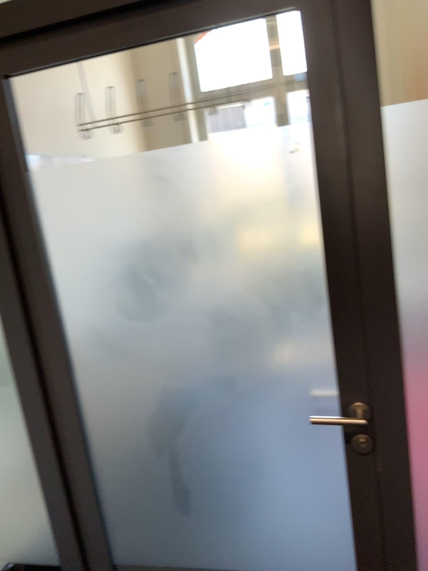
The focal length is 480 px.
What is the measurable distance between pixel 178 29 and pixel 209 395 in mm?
929

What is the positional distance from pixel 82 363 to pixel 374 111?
1012 mm

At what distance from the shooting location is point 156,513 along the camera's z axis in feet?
4.75

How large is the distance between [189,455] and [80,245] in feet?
2.20

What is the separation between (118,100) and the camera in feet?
14.1

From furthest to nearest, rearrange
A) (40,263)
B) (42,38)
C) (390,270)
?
1. (40,263)
2. (42,38)
3. (390,270)

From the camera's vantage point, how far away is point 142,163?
1.24m

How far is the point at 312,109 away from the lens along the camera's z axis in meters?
1.10

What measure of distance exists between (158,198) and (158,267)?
0.60 feet

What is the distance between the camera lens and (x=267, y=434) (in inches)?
51.6

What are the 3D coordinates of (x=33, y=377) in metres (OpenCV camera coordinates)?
(-0.52, 0.28, 1.39)

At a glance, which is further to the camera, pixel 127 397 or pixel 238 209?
pixel 127 397

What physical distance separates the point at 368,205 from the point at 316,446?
25.6 inches

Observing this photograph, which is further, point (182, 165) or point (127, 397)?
point (127, 397)

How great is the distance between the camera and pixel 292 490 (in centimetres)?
133

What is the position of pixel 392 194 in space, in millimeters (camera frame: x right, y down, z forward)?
(408, -194, 1091)

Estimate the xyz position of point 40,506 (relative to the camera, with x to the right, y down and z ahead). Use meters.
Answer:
(-0.55, 0.72, 1.53)

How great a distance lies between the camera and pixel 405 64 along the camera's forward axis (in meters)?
4.36

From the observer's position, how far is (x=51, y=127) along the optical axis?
325 centimetres

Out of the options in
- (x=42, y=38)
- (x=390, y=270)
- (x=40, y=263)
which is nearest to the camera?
(x=390, y=270)

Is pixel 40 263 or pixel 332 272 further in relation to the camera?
pixel 40 263

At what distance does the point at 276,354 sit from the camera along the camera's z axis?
1255 mm

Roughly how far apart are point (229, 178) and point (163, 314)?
0.41 metres
